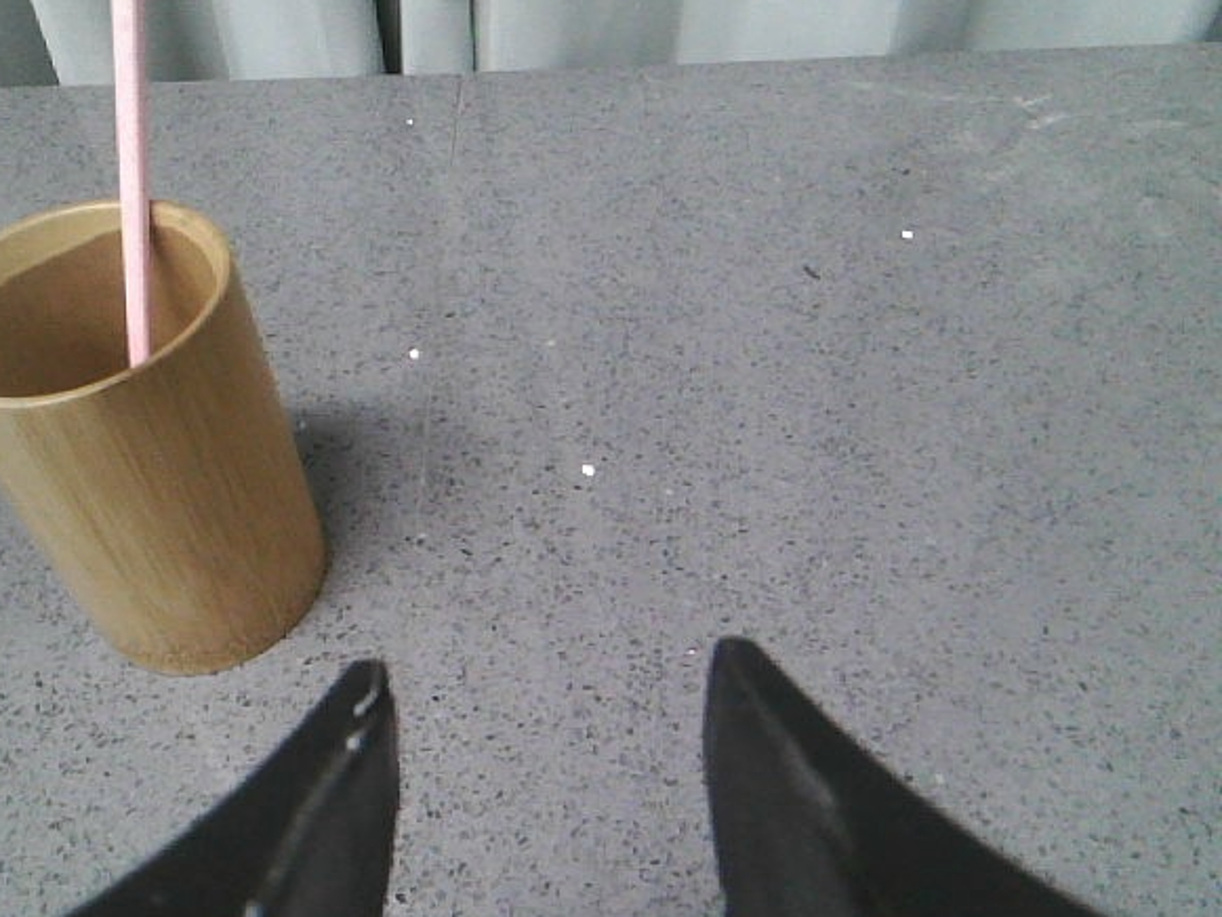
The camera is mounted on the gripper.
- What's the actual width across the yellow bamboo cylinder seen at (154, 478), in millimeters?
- It's about 76 millimeters across.
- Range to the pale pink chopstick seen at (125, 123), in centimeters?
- Roughly 28.0 centimeters from the viewpoint.
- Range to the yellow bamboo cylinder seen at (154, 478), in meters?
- Around 0.264 meters.
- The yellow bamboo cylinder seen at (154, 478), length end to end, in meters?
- That's around 0.144 meters.
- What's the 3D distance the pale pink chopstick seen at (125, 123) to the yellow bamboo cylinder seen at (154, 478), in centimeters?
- approx 9.7 centimeters
